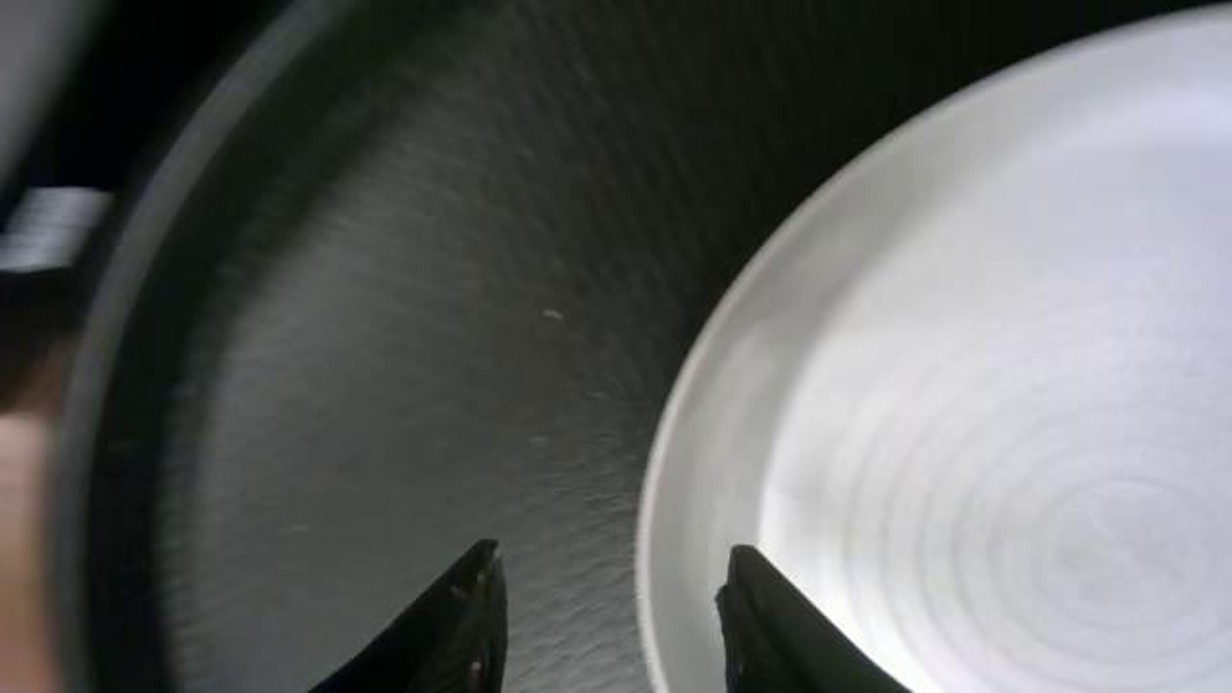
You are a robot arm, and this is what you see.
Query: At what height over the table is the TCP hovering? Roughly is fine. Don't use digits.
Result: five centimetres
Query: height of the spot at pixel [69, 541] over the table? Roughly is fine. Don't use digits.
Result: two centimetres
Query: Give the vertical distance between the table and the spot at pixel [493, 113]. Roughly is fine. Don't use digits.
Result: zero centimetres
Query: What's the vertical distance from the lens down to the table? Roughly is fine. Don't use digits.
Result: thirteen centimetres
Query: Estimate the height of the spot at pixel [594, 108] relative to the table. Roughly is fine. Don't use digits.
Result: zero centimetres
